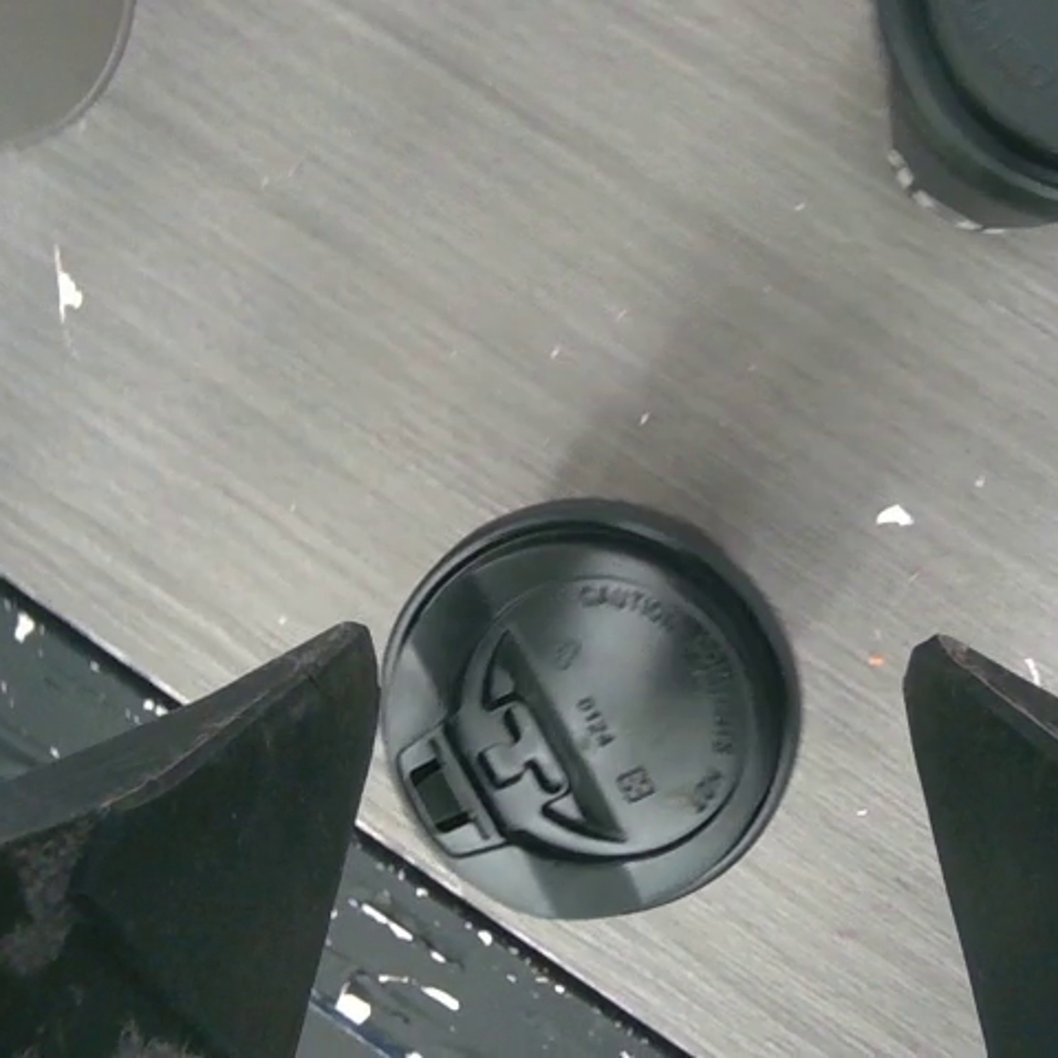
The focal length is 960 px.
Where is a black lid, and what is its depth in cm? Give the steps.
Location: (589, 662)
Edges: (490, 524), (691, 889)
Size in the image = √((691 − 490)² + (889 − 524)²) = 417 px
True size ≈ 8.5 cm
Depth = focal length × true size / size in the image = 960 × 8.5 / 417 = 19.6 cm
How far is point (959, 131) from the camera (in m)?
0.173
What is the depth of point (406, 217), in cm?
29.8
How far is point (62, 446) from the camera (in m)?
0.323
